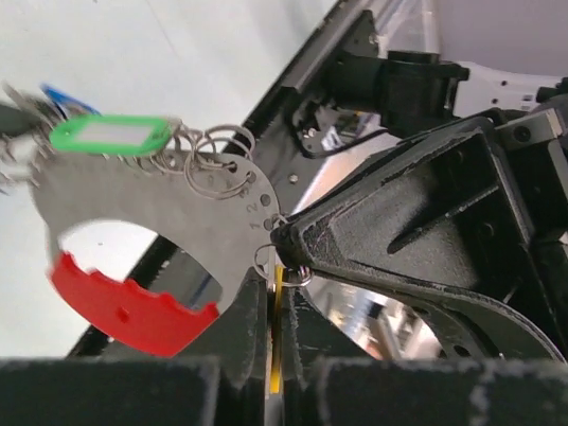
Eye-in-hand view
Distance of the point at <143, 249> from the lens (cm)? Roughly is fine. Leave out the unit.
39
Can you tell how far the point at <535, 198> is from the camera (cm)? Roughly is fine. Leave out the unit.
17
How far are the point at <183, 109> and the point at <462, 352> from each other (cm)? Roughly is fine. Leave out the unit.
29
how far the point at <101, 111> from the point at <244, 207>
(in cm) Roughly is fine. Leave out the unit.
22
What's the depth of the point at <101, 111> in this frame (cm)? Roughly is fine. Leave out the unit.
32
